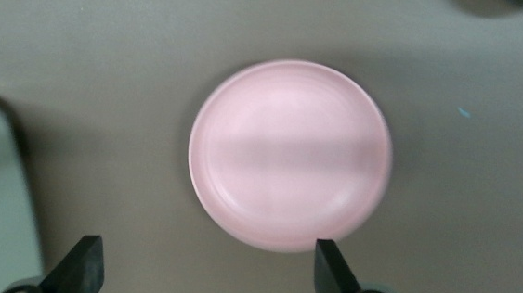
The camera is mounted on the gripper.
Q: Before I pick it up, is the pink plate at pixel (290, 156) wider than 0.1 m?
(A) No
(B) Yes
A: B
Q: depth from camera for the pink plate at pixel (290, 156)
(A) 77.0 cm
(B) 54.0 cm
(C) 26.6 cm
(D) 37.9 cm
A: D
